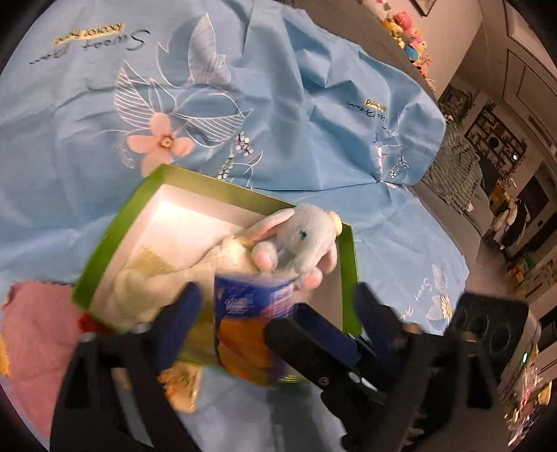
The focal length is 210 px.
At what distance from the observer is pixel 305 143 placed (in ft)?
1.131

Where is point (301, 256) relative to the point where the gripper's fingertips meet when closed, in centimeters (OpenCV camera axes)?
(2.3, -0.5, 8.7)

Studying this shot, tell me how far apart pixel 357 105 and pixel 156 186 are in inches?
15.43

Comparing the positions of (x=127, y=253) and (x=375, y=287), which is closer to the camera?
(x=127, y=253)

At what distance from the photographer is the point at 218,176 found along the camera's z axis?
32.5cm

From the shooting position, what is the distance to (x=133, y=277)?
0.181 m

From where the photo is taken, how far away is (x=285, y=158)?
35.0cm

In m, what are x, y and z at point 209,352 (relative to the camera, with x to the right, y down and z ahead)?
(-0.064, 0.114, 0.163)

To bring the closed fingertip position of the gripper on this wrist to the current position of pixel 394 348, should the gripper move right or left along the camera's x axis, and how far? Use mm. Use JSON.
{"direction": "right", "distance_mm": 47}

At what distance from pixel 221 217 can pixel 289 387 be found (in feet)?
0.797

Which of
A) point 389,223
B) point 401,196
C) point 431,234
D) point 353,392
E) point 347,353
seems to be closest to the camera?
point 353,392

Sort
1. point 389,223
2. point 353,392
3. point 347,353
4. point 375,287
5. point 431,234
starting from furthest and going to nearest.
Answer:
point 431,234, point 389,223, point 375,287, point 347,353, point 353,392

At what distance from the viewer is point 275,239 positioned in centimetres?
24.8

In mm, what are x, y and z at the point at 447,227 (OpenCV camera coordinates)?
(741, 2, 730)

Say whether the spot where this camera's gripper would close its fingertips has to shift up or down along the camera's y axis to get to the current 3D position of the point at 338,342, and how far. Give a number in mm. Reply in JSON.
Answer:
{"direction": "down", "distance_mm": 37}

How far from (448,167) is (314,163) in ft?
3.559

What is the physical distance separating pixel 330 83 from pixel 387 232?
0.342 meters

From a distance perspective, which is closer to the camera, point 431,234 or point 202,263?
point 202,263

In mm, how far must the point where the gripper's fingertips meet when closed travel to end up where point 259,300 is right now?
24

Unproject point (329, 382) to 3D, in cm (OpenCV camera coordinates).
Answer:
(2.3, 6.9, 7.5)

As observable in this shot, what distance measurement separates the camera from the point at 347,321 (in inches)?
8.51

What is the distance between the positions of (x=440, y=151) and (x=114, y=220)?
1419 millimetres

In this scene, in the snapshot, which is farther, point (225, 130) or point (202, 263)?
point (225, 130)

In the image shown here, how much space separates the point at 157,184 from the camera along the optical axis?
24.7 cm

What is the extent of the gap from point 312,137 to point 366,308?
0.388 meters

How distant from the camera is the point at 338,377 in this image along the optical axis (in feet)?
0.249

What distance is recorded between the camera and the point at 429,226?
56.4 centimetres
